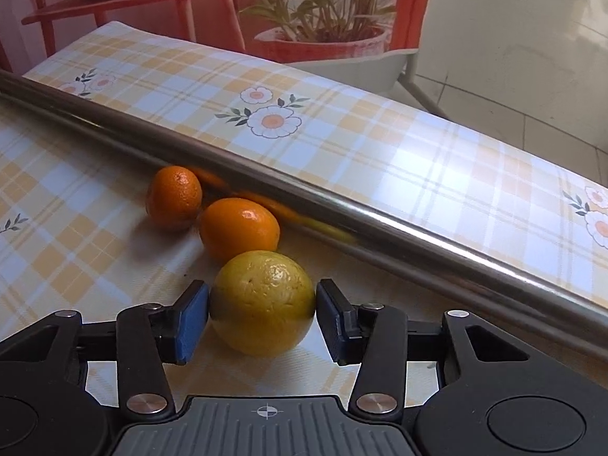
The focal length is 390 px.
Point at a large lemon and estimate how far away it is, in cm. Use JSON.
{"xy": [261, 293], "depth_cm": 13.0}
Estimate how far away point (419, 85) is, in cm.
117.0
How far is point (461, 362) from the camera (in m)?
0.066
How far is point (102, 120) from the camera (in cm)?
26.4
